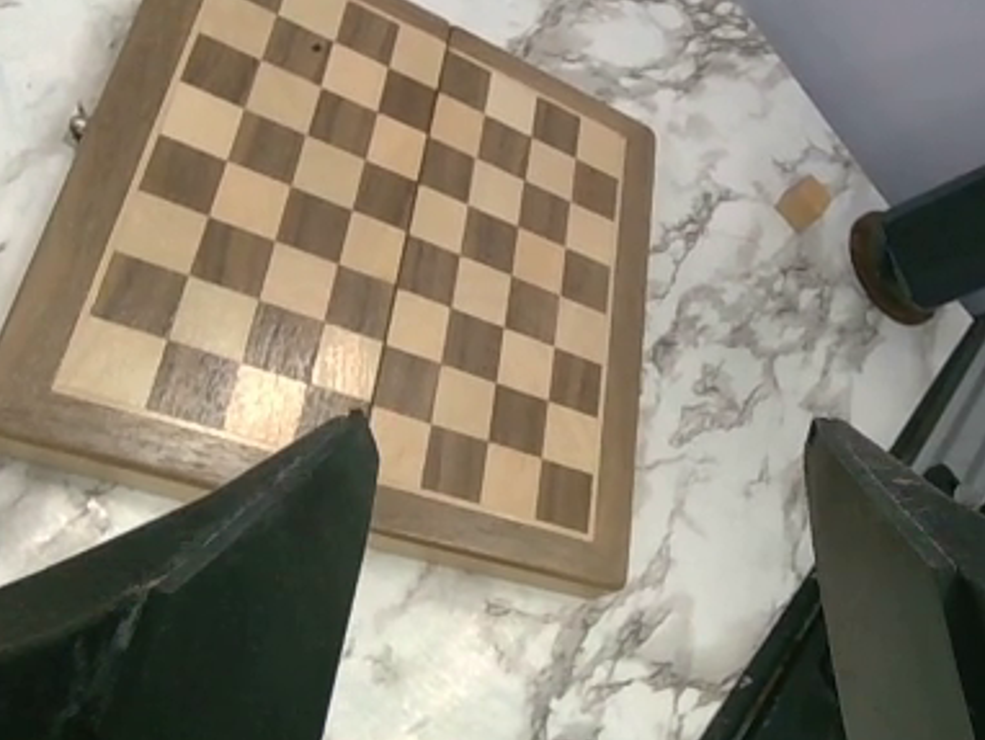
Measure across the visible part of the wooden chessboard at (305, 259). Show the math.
Physical size ≈ 28.6 cm
Opposite edges: (75, 163), (639, 399)
Size in pixels = √((639 - 75)² + (399 - 163)²) = 611 px
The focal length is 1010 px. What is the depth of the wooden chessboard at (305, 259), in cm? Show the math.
Distance from the camera = focal length · physical size / size in pixels = 1010 · 28.6 / 611 = 47.3 cm
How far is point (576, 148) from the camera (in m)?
0.58
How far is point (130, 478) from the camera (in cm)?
38.9
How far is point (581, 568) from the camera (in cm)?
48.0
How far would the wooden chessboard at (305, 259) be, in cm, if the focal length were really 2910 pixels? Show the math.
Distance from the camera = focal length · physical size / size in pixels = 2910 · 28.6 / 611 = 136.2 cm
